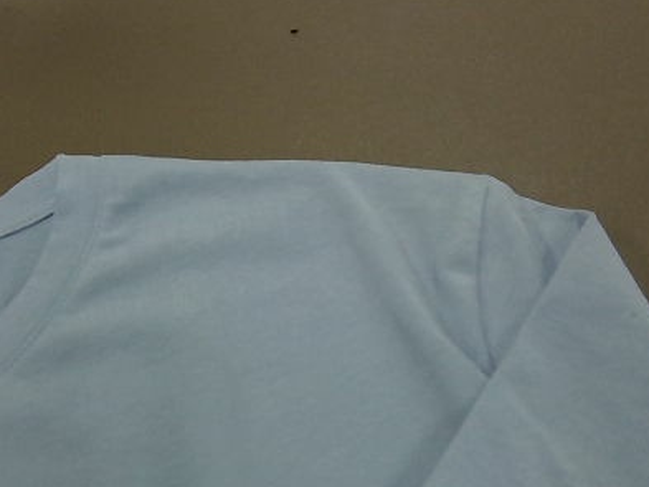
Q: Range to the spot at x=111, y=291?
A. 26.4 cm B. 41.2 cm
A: A
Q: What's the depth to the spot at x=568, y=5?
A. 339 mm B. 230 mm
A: A
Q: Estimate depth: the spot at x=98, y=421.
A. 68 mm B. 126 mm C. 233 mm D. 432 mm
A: C
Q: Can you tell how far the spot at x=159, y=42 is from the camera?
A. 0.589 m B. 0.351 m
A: B
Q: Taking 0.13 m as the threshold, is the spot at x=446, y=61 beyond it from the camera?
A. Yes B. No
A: A
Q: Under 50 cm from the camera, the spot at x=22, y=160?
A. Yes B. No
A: A
